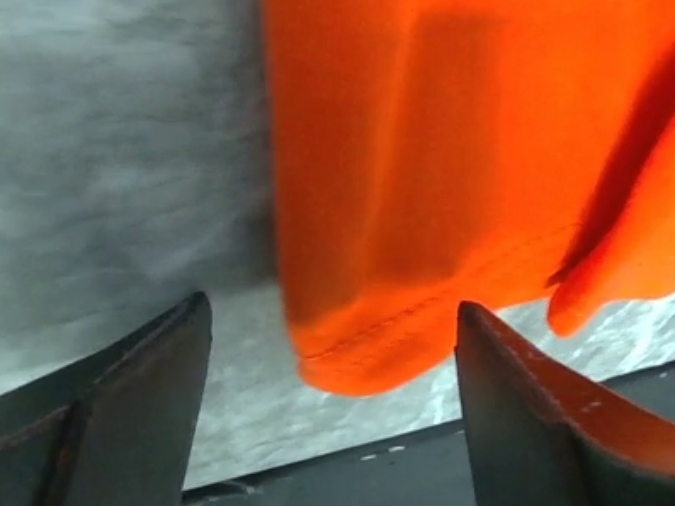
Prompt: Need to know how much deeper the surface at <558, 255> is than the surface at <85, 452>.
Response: Approximately 94 millimeters

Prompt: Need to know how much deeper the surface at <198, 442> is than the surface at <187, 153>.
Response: Approximately 64 millimeters

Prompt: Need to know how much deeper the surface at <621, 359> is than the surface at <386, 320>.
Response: Approximately 91 millimeters

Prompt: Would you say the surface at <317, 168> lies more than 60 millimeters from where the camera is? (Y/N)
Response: Y

